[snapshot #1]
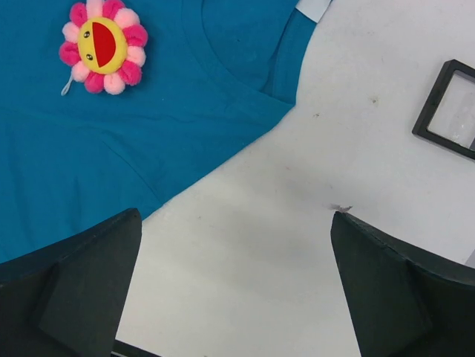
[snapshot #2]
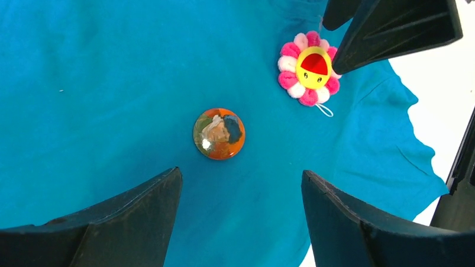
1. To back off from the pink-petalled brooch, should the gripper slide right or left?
left
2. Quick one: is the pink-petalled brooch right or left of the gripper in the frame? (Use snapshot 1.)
left
